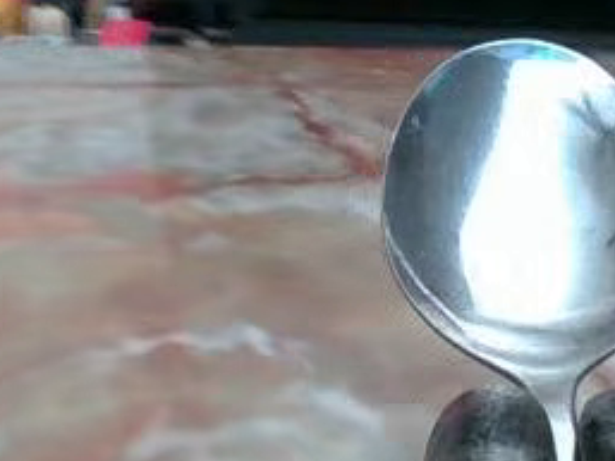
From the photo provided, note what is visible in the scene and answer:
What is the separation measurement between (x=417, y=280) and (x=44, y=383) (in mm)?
229

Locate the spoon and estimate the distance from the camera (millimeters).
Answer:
(532, 220), 125 millimeters

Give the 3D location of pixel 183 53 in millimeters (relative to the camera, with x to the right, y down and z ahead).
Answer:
(-99, -144, 857)

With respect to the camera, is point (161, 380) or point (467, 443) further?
point (161, 380)

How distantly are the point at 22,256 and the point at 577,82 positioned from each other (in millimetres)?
338

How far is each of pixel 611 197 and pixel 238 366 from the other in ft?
0.714

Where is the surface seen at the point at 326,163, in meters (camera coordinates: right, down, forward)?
(0.012, -0.034, 0.526)

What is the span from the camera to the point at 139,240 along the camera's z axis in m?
0.439

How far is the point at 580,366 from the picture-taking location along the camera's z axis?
0.117m

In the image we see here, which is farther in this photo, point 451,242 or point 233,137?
point 233,137

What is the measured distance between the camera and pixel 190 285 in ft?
1.283

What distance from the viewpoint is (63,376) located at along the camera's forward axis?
331 mm

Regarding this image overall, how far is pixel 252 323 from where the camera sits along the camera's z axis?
1.169 feet

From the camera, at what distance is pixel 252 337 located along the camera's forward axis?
346mm

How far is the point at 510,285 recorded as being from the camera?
12.2 cm

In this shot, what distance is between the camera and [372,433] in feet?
0.930

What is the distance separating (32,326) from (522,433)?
0.305m

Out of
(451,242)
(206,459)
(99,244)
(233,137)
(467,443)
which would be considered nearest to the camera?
(467,443)
